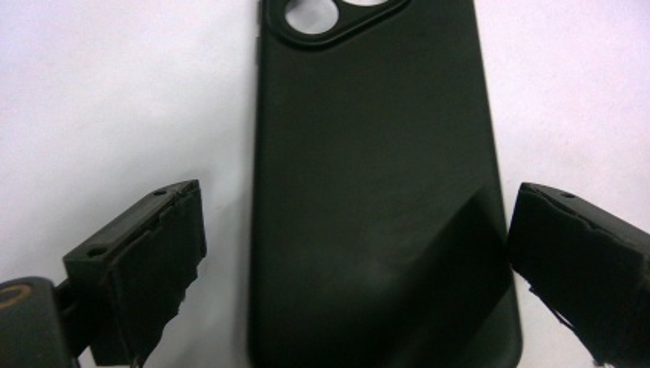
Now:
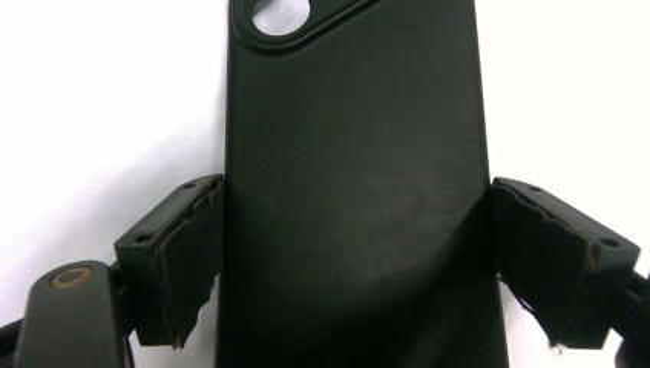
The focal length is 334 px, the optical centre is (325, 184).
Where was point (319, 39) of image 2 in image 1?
[351, 39]
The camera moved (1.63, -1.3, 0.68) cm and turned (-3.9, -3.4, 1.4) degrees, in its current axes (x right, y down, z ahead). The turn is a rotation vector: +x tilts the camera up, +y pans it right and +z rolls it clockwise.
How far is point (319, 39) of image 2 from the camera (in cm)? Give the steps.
Same point in image 1: (351, 39)
Lens distortion: small
With the camera's turn undone = (351, 39) rotated by (3.9, 3.4, -1.4) degrees = (368, 9)
Disparity in x = 368 - 319 = 49 px
Pixels from centre = 368 - 325 = 43 px
Depth = (focal length · move right - pixels from centre · move ahead) / disparity = (334 · 1.63 - 43 · 0.68) / 49 = (544.42 - 29.24) / 49 = 515.18 / 49 = 10.5 cm
